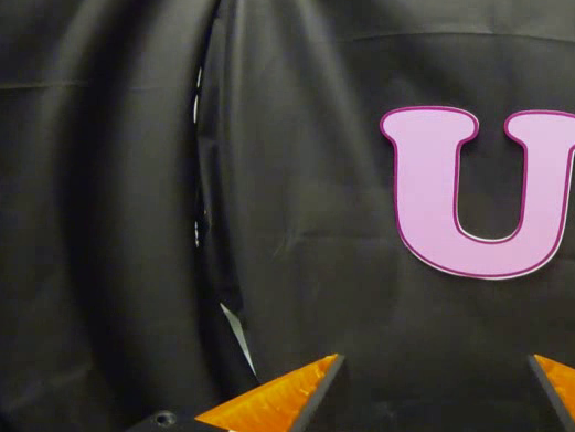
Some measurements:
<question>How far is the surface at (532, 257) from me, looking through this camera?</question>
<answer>The camera is 40.6 cm from the surface at (532, 257).</answer>
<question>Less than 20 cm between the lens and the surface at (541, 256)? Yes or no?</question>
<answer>no</answer>
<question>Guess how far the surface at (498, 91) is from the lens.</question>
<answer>39.8 cm from the camera.</answer>
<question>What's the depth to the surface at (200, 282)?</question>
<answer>It's 59.0 cm away.</answer>
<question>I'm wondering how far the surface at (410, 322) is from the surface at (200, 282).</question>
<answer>Around 35.9 cm.</answer>
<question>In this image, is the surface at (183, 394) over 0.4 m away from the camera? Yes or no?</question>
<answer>yes</answer>
